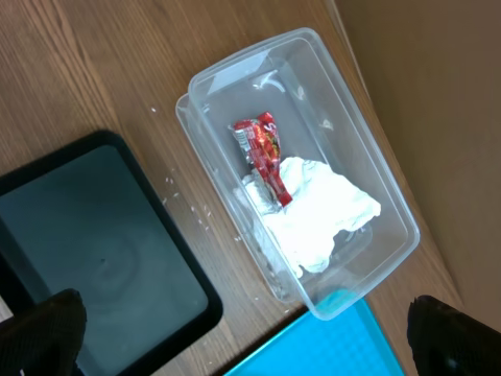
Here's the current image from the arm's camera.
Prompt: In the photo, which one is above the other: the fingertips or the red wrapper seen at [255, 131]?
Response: The red wrapper seen at [255, 131]

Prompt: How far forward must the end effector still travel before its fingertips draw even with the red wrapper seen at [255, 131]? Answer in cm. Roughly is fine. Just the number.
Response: 38

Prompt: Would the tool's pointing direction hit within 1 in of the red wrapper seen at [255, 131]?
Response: No

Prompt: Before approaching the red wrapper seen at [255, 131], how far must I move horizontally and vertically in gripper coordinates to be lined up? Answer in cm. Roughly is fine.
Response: right 1, down 6

